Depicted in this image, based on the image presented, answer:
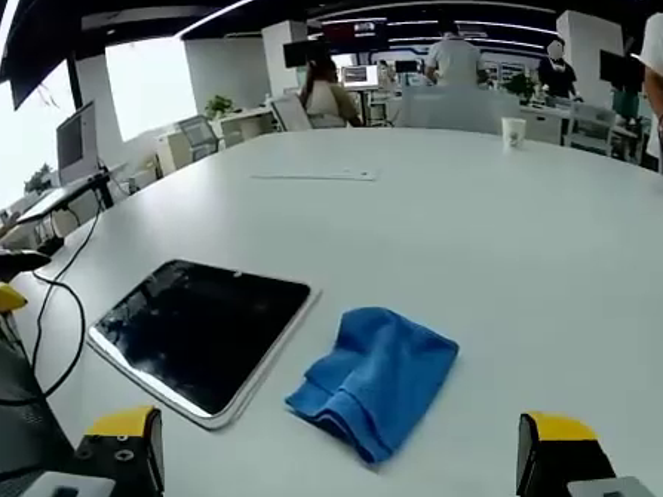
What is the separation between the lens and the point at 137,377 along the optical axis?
0.21 meters

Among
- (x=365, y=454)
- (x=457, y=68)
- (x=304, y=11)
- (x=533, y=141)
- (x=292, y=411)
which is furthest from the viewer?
(x=304, y=11)

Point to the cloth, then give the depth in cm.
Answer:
(374, 379), 17.2 cm

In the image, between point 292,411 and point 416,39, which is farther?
point 416,39

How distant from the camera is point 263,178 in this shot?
26.85 inches

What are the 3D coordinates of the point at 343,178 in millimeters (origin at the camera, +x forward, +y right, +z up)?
(596, 23, 136)

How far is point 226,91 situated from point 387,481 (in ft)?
19.97

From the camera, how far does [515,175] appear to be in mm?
547

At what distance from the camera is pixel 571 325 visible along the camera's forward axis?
206 millimetres

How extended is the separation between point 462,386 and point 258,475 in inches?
5.61

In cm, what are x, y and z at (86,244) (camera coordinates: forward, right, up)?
(53.7, -54.1, 2.4)

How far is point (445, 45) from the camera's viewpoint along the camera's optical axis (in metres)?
1.88

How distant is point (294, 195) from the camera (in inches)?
21.48

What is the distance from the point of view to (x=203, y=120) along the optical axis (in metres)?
3.12

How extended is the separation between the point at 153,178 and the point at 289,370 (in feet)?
16.58

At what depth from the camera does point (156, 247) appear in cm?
44.1

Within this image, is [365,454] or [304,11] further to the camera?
[304,11]

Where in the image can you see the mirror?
[199,333]

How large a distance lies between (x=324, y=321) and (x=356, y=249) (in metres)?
0.12
